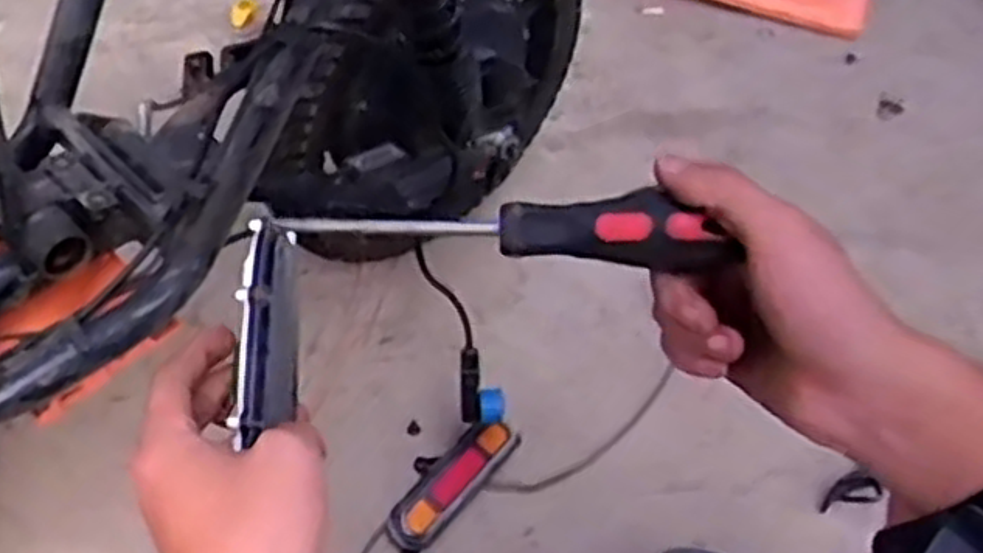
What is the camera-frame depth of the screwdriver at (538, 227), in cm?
42.6
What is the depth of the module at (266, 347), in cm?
42.4
